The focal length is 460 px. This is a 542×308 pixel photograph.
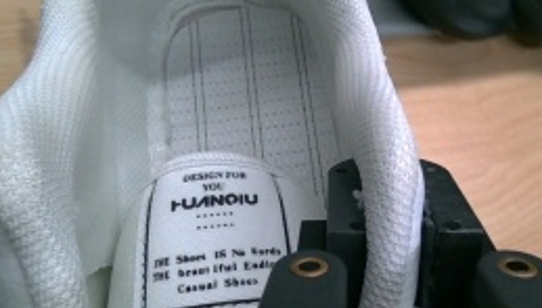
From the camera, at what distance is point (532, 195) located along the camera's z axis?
280 mm

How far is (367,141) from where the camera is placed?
0.087 meters

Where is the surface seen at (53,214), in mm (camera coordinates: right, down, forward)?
(-39, 11, 89)

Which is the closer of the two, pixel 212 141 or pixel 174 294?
pixel 174 294

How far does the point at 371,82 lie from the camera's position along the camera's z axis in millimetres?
91

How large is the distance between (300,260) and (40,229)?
0.152 ft

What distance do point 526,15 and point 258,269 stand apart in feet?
1.039

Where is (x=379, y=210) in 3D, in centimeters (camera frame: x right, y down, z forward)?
(2.0, 1.0, 8.0)

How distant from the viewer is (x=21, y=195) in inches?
3.36

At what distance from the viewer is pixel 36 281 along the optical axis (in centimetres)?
8.4

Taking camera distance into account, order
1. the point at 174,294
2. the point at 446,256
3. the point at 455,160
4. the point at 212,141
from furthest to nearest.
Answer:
the point at 455,160
the point at 212,141
the point at 174,294
the point at 446,256

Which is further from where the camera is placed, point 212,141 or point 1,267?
point 212,141

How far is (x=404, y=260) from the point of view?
0.076 meters

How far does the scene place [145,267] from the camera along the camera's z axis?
0.348 feet

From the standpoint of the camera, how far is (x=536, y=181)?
288 mm

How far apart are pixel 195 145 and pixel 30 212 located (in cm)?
7.6

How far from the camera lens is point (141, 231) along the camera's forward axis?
0.115 meters

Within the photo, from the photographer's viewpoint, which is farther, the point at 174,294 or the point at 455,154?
the point at 455,154

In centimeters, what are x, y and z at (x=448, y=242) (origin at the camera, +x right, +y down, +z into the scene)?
(3.1, 1.5, 7.6)

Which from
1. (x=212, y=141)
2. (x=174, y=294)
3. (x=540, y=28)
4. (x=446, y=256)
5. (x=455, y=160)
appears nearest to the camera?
(x=446, y=256)

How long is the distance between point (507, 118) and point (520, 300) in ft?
0.940

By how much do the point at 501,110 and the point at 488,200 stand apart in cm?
7.9

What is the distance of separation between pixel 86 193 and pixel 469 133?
0.254 m
